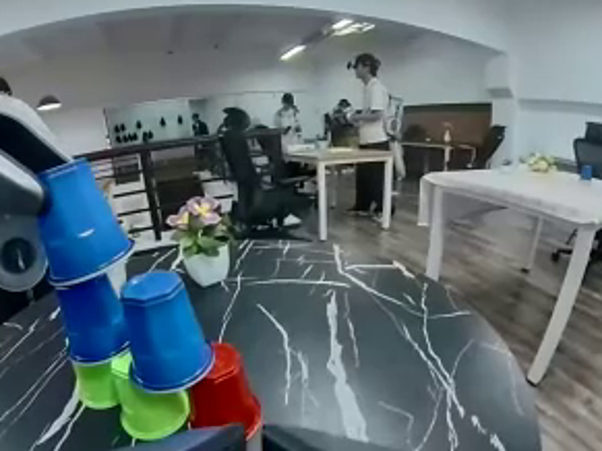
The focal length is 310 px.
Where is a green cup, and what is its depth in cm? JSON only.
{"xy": [152, 406], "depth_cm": 26.6}
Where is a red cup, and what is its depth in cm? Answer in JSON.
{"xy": [228, 392], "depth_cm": 25.0}
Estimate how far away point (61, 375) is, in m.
0.359
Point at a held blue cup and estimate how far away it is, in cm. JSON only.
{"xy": [81, 224], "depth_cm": 19.5}
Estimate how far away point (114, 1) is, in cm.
180.1
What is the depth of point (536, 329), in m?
1.397
